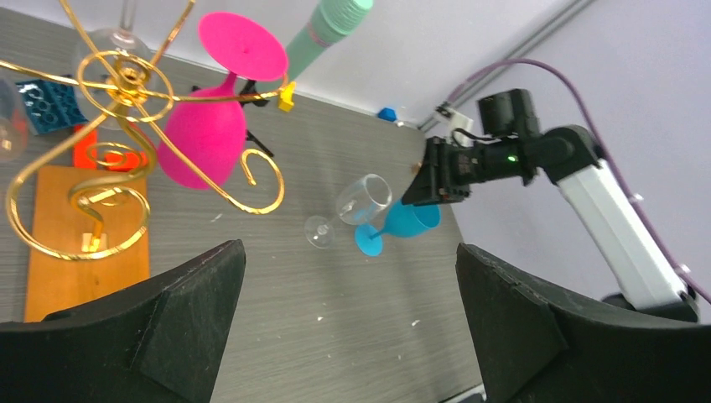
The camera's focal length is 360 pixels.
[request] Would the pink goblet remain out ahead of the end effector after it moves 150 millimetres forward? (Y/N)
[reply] Y.
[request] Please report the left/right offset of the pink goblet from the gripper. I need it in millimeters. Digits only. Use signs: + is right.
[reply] -138
